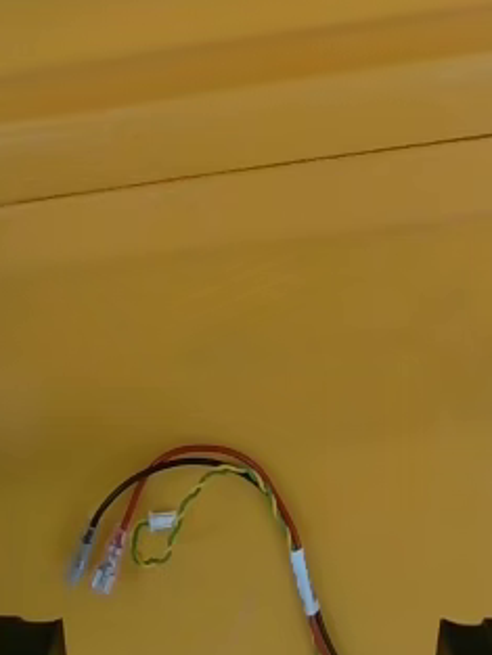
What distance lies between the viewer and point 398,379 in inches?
9.45

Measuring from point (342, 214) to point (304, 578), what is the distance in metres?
0.147

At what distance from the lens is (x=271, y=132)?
15.0 centimetres

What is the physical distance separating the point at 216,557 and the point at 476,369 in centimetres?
9.9

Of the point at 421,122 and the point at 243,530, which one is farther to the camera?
the point at 243,530

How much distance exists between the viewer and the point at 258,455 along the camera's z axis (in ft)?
0.821

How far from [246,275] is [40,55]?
0.261ft

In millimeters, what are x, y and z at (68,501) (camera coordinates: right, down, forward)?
(-54, 52, 258)

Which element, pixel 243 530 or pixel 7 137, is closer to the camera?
pixel 7 137

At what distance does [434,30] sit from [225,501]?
14.9 cm

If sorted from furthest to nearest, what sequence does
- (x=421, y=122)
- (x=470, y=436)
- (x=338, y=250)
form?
(x=470, y=436) → (x=338, y=250) → (x=421, y=122)

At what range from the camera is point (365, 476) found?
25.2 cm

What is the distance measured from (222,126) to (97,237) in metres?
0.032

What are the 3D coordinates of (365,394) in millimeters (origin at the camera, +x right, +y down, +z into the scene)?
(34, 19, 242)

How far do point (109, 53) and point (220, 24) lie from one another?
2.9cm

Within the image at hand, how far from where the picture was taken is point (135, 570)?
10.49 inches

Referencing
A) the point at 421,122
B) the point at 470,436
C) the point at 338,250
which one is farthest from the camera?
the point at 470,436

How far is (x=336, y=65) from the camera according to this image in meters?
0.154

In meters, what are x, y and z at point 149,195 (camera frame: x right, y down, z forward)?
(-0.018, -0.025, 0.155)

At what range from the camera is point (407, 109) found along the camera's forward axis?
5.82 inches

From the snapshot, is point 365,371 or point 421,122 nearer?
point 421,122

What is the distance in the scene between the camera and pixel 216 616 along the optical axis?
27.3cm

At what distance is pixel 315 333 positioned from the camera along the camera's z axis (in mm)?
235
